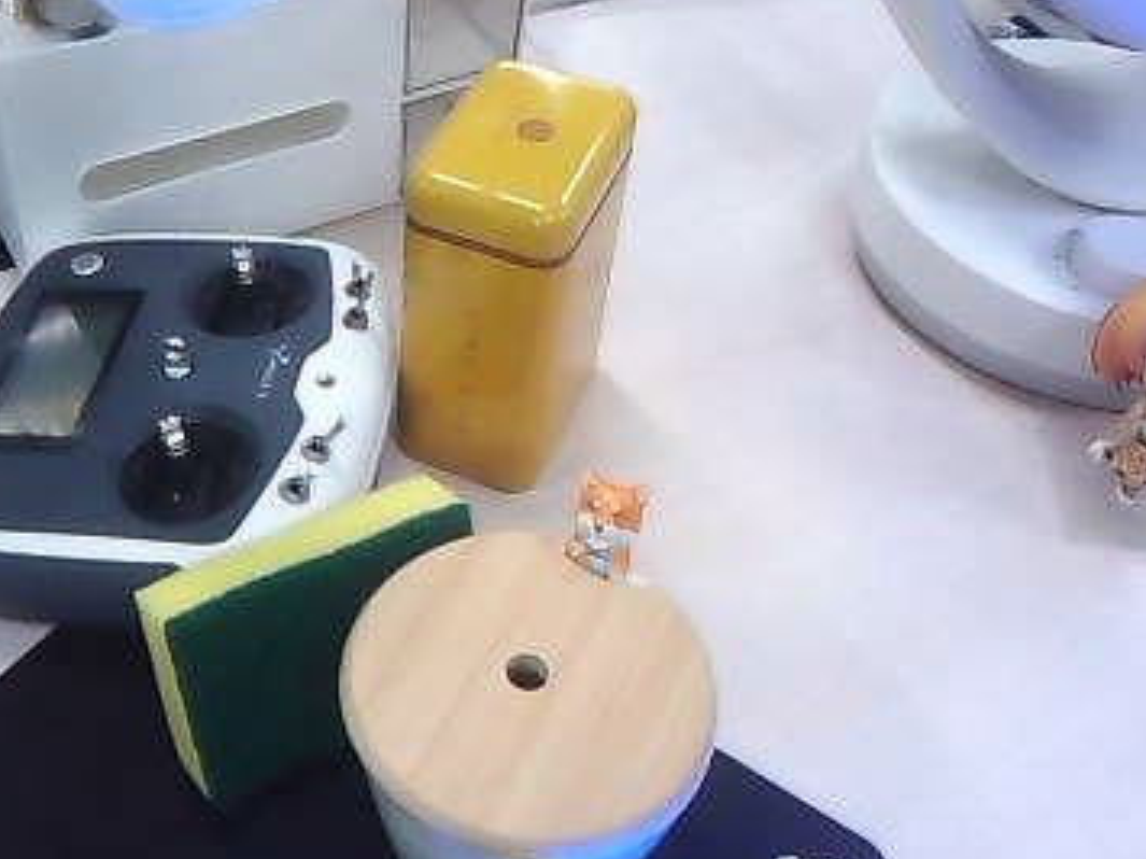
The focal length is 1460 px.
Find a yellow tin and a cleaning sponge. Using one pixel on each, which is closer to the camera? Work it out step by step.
Yellow tin: at (511, 305), depth ~ 49.5 cm
Cleaning sponge: at (301, 631), depth ~ 44.4 cm
Compare the depths: 44.4 < 49.5
Closer: cleaning sponge
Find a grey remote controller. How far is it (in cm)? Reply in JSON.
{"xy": [159, 418], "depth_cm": 50.7}
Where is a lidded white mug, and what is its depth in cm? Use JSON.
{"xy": [527, 705], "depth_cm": 39.8}
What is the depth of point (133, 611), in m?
0.48
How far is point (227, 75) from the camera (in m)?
0.58
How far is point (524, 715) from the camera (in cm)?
39.6
